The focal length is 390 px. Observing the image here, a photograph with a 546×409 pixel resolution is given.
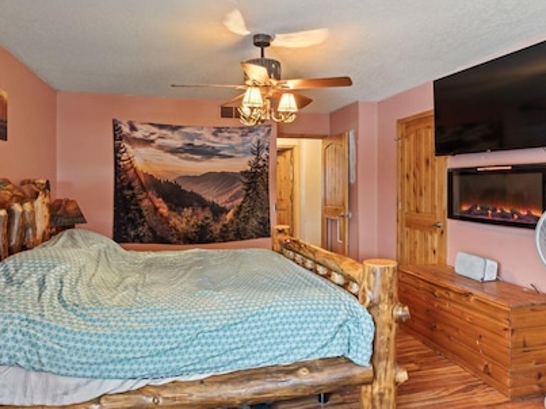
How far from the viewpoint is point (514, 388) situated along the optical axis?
245 cm

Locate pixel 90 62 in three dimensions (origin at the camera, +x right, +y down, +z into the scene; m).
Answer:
(-1.53, -1.19, 3.16)

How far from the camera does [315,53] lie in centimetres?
289

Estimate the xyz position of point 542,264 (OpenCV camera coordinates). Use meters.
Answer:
(1.87, 0.41, 2.71)

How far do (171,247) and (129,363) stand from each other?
108 inches

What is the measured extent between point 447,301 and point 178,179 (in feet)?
9.84

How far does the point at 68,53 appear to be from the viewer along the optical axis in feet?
9.58

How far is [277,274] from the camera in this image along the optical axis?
8.42ft

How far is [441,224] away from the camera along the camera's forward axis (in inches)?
146

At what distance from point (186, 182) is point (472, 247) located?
9.85 ft

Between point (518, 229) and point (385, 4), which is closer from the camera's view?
point (385, 4)

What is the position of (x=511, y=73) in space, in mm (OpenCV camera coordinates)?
(1749, -963, 2770)

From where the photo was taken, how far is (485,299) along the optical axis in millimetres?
2607

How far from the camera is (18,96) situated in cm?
311

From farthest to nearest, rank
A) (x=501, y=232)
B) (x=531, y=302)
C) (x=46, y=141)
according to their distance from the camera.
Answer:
(x=46, y=141)
(x=501, y=232)
(x=531, y=302)

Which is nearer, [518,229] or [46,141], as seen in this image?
[518,229]

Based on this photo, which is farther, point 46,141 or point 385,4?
point 46,141

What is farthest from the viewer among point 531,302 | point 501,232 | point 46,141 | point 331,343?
point 46,141

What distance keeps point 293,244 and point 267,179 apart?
1663 mm

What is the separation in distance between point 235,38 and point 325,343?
2003 millimetres

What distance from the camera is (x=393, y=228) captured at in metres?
4.45

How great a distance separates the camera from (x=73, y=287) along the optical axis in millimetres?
1960

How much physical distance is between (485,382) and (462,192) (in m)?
1.50
